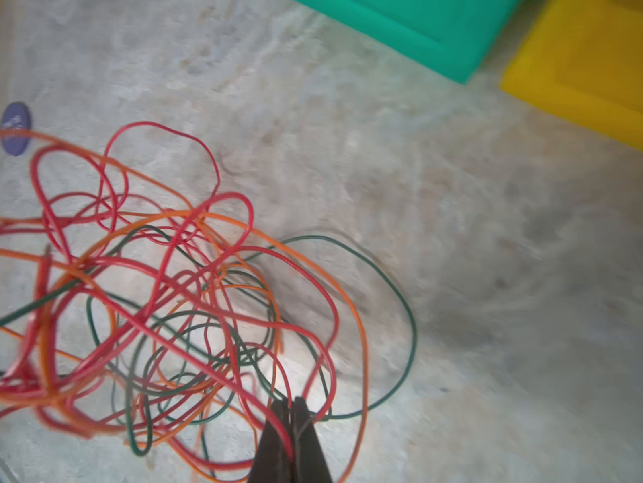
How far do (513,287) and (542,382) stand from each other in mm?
43

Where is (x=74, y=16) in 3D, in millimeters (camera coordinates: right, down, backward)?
(-223, -190, -225)

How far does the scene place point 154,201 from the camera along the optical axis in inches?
7.77

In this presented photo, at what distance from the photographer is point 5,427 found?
0.771 feet

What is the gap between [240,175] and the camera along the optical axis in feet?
0.59

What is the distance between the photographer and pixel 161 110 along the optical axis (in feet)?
0.65

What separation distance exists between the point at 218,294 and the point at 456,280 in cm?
14.5

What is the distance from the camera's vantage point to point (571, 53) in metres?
0.11

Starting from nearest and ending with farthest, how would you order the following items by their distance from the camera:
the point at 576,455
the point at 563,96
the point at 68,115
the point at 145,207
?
1. the point at 563,96
2. the point at 576,455
3. the point at 145,207
4. the point at 68,115

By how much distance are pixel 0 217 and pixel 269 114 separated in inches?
12.58

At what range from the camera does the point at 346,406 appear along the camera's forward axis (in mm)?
159

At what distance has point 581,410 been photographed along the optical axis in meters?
0.14

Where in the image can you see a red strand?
(279,427)

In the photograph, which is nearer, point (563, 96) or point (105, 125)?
point (563, 96)

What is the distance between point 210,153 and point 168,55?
85 millimetres

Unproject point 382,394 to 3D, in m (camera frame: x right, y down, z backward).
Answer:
(0.034, 0.081, -0.155)

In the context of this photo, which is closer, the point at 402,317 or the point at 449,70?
the point at 449,70

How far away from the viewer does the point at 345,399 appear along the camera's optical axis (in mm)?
159
